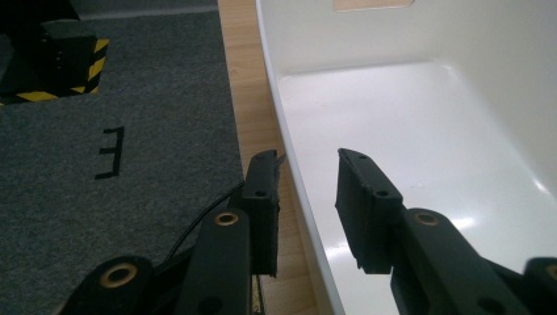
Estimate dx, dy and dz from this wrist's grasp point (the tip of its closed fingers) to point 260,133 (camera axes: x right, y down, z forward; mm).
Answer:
(-24, -27, 115)

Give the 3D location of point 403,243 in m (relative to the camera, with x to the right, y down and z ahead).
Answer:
(0.030, 0.020, 0.067)

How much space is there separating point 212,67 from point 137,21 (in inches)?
19.10

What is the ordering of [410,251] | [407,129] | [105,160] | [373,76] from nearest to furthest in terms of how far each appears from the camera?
1. [410,251]
2. [407,129]
3. [373,76]
4. [105,160]

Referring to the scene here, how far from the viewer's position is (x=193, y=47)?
3.989 feet

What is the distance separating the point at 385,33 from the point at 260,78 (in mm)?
117

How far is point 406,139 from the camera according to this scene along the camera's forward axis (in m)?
0.227

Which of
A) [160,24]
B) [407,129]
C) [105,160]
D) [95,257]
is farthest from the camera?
[160,24]

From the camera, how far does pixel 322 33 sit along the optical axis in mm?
238

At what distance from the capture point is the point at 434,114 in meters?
0.242

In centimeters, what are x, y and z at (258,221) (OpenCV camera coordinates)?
(-0.6, 1.7, 7.4)

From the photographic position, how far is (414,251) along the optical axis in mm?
61

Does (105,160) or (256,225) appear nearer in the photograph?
(256,225)

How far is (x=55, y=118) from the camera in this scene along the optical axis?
996 millimetres

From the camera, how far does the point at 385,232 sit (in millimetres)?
74

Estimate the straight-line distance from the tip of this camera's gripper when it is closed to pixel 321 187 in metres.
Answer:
0.094

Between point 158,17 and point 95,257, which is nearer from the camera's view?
point 95,257

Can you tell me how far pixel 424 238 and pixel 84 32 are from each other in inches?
62.40

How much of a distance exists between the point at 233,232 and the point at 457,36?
284mm

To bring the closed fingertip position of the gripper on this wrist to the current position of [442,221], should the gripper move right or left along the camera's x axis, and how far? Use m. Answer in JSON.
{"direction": "right", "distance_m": 0.029}

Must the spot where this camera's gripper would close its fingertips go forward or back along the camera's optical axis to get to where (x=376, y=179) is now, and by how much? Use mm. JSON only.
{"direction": "back", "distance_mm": 34}

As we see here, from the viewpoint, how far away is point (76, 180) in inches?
34.40

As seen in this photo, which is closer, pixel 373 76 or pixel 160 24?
pixel 373 76

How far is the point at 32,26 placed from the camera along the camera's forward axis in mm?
982

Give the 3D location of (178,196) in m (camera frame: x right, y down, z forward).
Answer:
(-0.304, 0.116, 0.854)

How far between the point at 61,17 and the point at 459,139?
1.377 m

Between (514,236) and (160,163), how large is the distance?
90.2 cm
